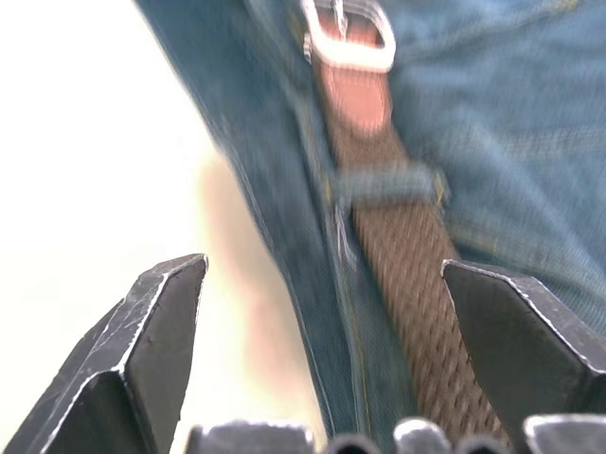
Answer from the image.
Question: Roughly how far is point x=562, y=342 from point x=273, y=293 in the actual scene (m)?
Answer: about 0.102 meters

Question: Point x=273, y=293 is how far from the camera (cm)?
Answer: about 14.6 centimeters

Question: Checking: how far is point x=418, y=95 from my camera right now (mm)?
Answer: about 172 millimeters

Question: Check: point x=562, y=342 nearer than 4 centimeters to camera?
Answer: nope

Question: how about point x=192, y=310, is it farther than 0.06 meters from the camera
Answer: yep

